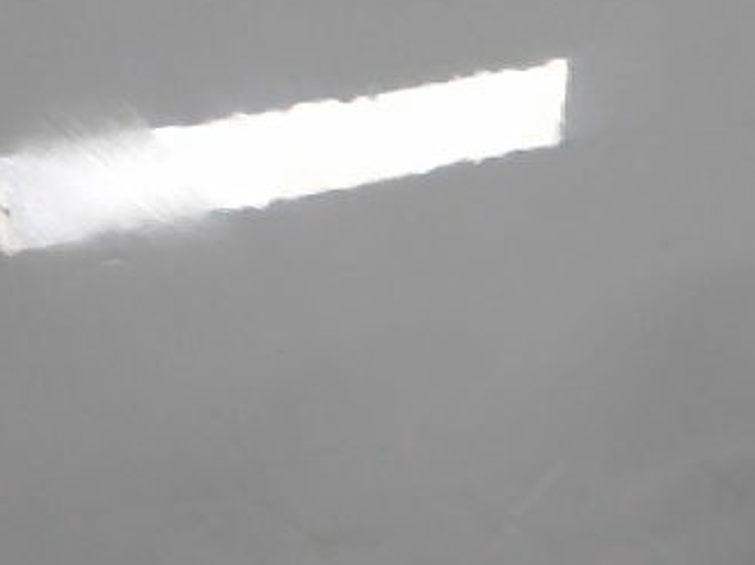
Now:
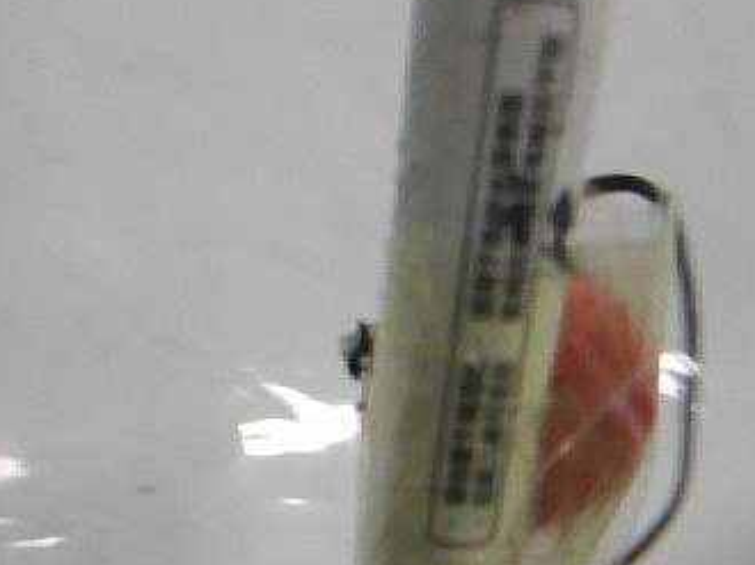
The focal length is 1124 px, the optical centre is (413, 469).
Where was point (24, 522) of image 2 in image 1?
out of view
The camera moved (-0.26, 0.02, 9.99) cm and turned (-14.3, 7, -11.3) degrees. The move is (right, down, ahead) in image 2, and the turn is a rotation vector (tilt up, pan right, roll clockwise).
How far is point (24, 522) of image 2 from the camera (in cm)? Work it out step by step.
Same point in image 1: out of view, so can't triangulate
Depth ≈ 16.8 cm
